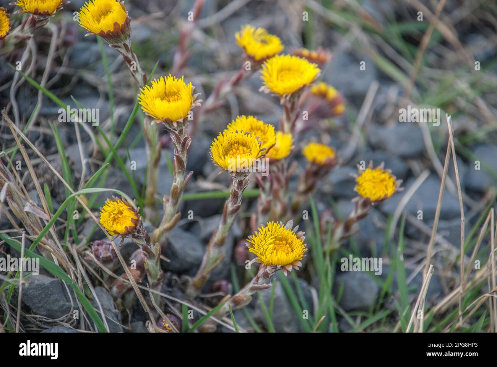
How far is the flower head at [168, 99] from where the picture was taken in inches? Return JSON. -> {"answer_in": 8.6}
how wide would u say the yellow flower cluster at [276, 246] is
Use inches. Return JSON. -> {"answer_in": 0.8}
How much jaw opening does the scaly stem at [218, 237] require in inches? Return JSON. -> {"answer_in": 0.2}
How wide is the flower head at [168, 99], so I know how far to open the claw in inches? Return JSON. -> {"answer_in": 0.9}
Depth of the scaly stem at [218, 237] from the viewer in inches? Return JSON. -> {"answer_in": 9.6}
